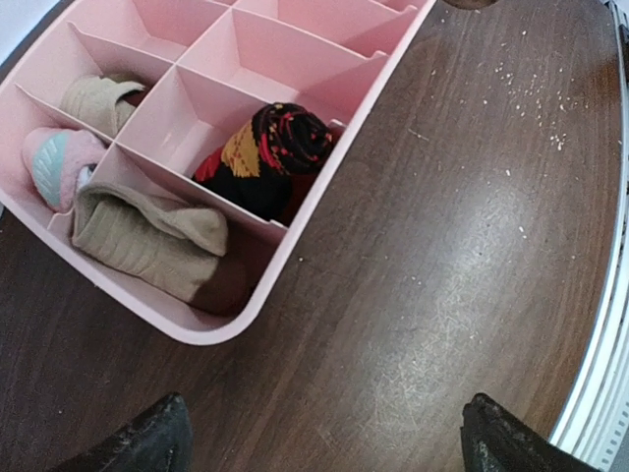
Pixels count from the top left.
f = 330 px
Prompt: in my own camera frame should I move up or down so I'm pointing straight at the pink tray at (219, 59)
Response: Up, as the camera sees it.

Prompt: Exercise: find the lateral displacement from the fingertips to the pink tray.
Response: For the pink tray: 7.7 centimeters left.

Prompt: how far forward must the claw go to be level with the pink tray
Response: About 17.8 centimeters along the axis.

